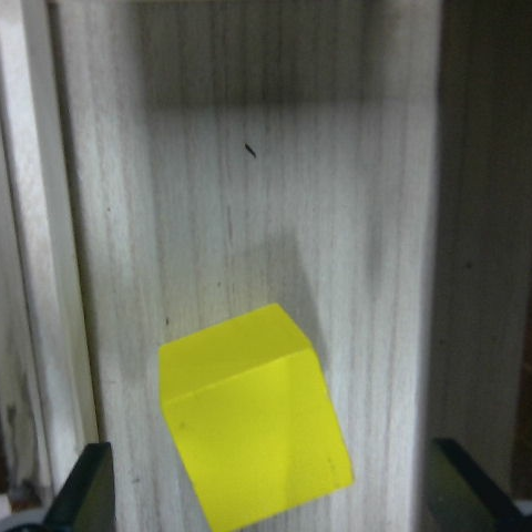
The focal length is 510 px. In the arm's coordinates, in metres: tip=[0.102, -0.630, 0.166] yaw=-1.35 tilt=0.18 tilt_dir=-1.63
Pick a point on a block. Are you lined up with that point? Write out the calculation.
Block: pixel (252, 416)
Going straight down, the gripper lands at: (266, 452)
Offset right in the picture ≈ -0.005 m
Offset up in the picture ≈ 0.013 m
Picture right, in the arm's axes = (cos(yaw), sin(yaw)) = (cos(-1.35), sin(-1.35)) = (0.219, -0.976)
Picture up, in the arm's axes = (-sin(yaw), cos(yaw)) = (0.976, 0.219)
Move = offset right × picture right + offset up × picture up = -0.005 × (0.219, -0.976) + 0.013 × (0.976, 0.219) = (0.012, 0.008) m
Target = tip + move = (0.102, -0.630) + (0.012, 0.008) = (0.114, -0.622) m
Distance to move = √(0.012² + 0.008²) = 0.014 m
Lined up (within 0.02 m)? 0.014 < 0.02, so yes
